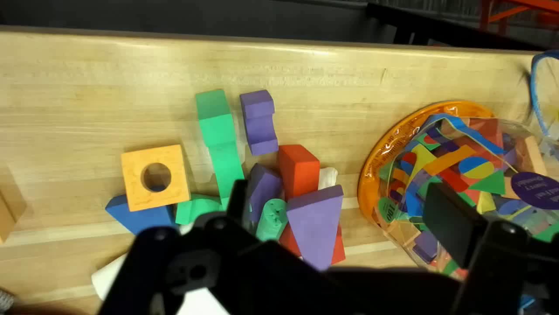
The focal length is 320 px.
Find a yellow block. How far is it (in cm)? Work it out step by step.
Position in the image: (144, 199)
Endpoints: (125, 182), (184, 172)
Size in pixels = sqrt((184 - 125)^2 + (182 - 172)^2) = 60 px
True size ≈ 7.4 cm
Distance from the camera = focal length * true size / size in pixels = 320 * 7.4 / 60 = 39.5 cm
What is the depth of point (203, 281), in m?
0.113
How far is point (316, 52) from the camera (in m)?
0.419
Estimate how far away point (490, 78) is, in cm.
52.3
